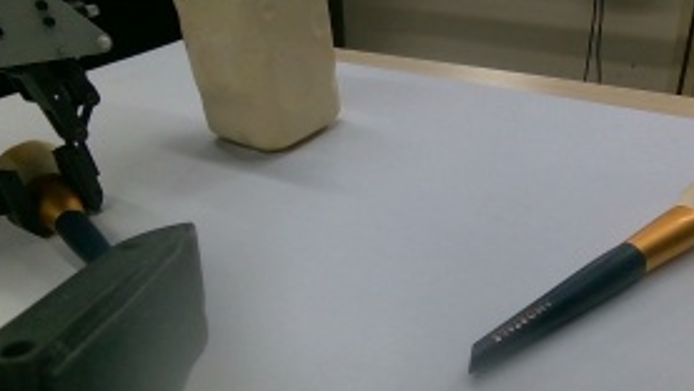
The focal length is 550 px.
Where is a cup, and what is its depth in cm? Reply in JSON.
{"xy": [254, 11], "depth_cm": 33.0}
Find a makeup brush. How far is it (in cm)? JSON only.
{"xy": [28, 159], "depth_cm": 32.2}
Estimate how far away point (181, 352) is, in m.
0.08
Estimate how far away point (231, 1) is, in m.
0.32
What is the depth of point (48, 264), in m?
0.29
